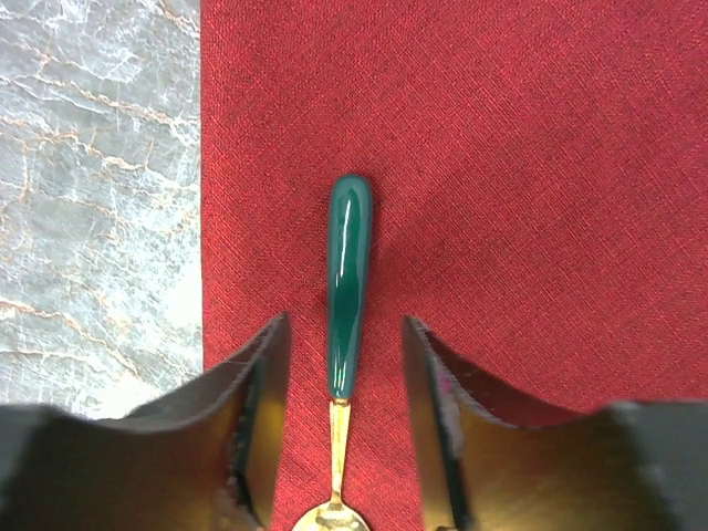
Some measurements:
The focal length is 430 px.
**Question:** Compute the depth difference, pixel [314, 509] minus pixel [459, 378].
**Answer:** Pixel [314, 509] sits 3.8 inches further back.

**Question:** what is distance of pixel [321, 239] to the camera
**Answer:** Roughly 6.4 inches from the viewpoint.

**Question:** Find the distance between pixel [636, 439] and the camera.
**Answer:** Pixel [636, 439] sits about 1.3 inches away.

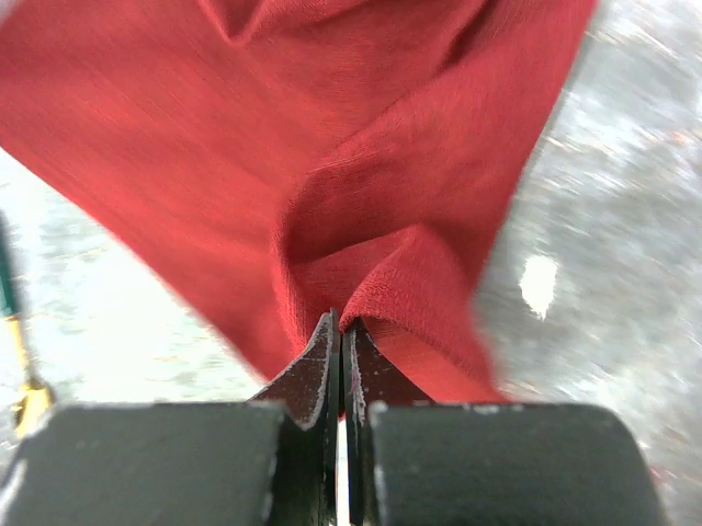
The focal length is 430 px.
**Question:** Compute the depth difference, pixel [523, 356] minus pixel [312, 410].
**Answer:** Pixel [523, 356] sits 6.0 inches further back.

**Question:** what is distance of pixel [395, 123] to the camera
**Answer:** Roughly 8.3 inches from the viewpoint.

**Question:** Find the distance between pixel [328, 23] and the camera.
**Answer:** Pixel [328, 23] sits about 8.6 inches away.

